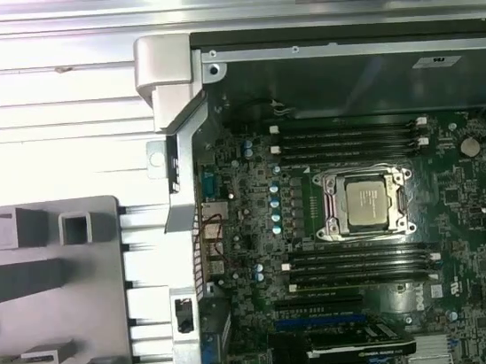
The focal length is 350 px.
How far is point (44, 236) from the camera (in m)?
0.361
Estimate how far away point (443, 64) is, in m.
0.244
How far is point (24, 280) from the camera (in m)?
0.305
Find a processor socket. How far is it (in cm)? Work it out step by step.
Location: (364, 198)
Endpoints: (325, 206), (404, 200)
Apparent size = √((404 − 325)² + (206 − 200)²) = 79 px
Real size ≈ 8.1 cm
Distance = focal length × real size / apparent size = 350 × 8.1 / 79 = 35.9 cm
